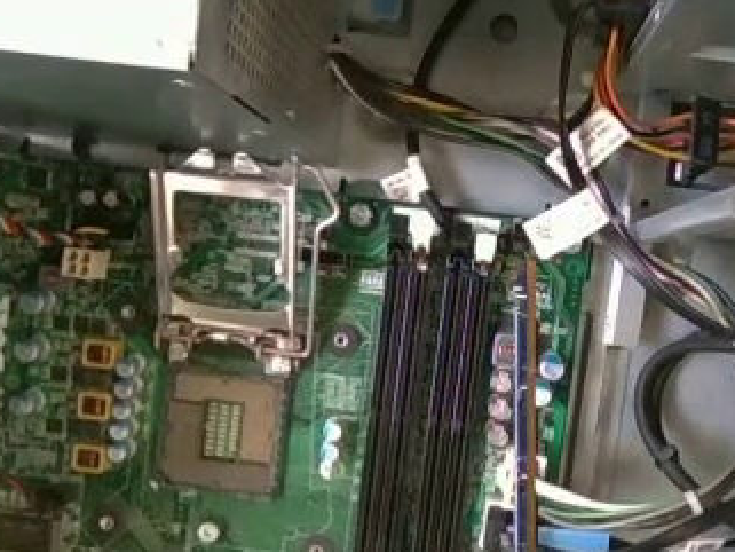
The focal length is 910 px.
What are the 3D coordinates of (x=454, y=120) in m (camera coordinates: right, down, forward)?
(0.030, -0.052, 0.308)

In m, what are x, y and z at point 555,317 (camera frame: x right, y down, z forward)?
(0.064, 0.014, 0.305)

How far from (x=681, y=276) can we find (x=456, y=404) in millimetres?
85

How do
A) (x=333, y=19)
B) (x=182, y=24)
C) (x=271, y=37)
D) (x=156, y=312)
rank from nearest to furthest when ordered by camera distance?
(x=182, y=24) < (x=271, y=37) < (x=333, y=19) < (x=156, y=312)

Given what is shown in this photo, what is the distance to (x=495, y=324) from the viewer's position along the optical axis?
0.306 meters

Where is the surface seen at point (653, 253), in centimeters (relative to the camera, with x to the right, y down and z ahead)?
(9.4, -0.8, 29.1)

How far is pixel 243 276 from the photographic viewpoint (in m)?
0.319

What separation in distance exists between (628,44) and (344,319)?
129mm

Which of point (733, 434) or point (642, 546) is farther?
point (733, 434)

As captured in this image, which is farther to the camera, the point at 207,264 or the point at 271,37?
the point at 207,264

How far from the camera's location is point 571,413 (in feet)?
1.001

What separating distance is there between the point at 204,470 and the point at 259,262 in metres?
0.075

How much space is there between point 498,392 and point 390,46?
12.6 cm

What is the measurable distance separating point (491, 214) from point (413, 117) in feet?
0.137

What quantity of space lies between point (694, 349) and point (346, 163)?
13.9cm

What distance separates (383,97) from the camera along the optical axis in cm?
30.7

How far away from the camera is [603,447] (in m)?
0.314

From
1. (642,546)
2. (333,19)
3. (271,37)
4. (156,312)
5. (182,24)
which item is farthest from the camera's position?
(156,312)

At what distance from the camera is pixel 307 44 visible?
26.7 cm

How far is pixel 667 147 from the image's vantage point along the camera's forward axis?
0.279m

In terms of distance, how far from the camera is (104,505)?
32.6 cm

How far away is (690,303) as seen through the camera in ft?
0.876
